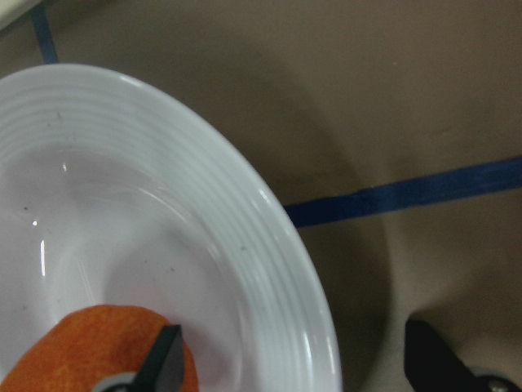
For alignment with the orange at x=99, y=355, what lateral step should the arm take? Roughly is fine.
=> I'd say 7cm to the left.
